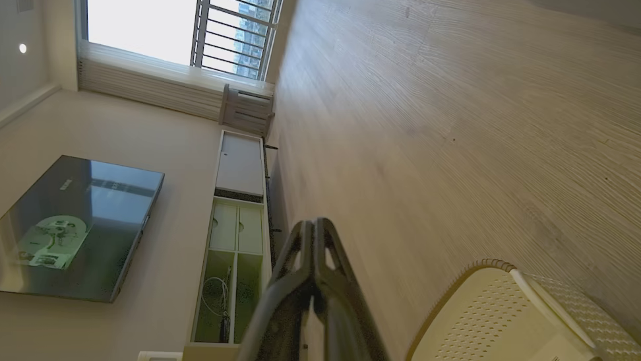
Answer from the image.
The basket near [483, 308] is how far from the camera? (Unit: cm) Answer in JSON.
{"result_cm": 48.3}

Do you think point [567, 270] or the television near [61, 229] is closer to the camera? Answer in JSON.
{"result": "point [567, 270]"}

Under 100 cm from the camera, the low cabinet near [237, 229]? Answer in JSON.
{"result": false}

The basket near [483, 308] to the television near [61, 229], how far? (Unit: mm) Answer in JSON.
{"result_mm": 2234}

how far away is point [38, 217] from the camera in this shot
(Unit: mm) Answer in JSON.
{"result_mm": 1878}

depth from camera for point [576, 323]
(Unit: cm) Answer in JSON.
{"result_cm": 34.1}

